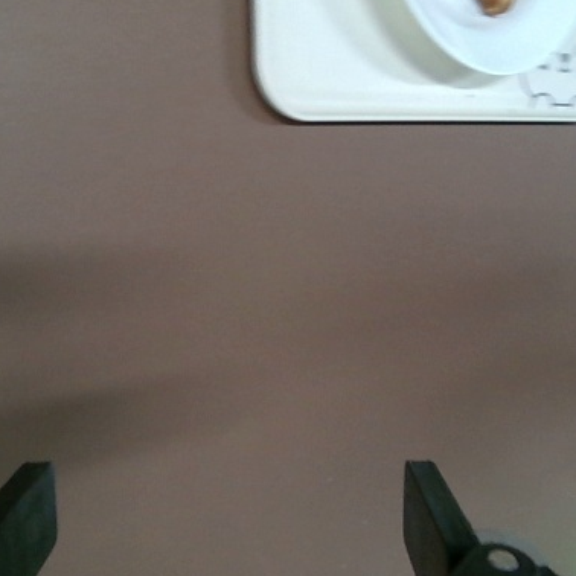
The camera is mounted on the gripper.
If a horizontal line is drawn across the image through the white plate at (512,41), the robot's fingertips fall below it.
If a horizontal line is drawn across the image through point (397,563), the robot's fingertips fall above it.
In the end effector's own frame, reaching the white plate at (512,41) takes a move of 189 mm right, 192 mm up and 286 mm forward.
